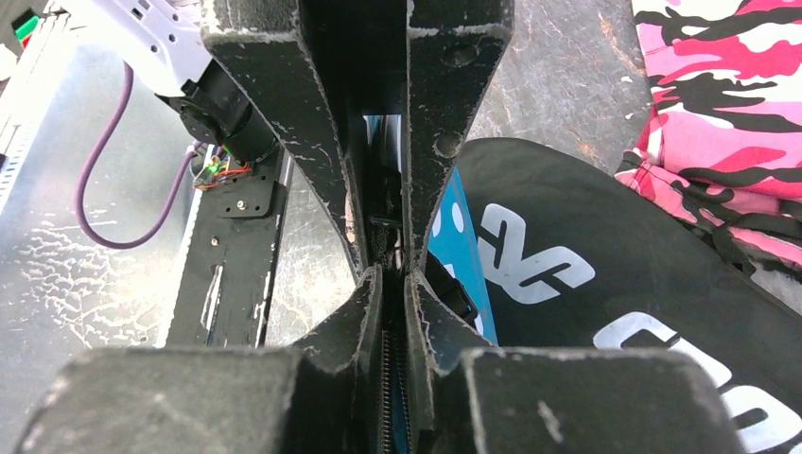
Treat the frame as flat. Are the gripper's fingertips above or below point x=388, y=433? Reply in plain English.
The gripper's fingertips appear above point x=388, y=433 in the frame.

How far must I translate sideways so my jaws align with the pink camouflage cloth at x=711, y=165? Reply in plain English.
Approximately 25.9 centimeters to the right.

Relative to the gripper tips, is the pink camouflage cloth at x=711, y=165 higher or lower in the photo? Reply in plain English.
The pink camouflage cloth at x=711, y=165 is higher in the photo.

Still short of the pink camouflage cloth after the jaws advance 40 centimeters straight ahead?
No

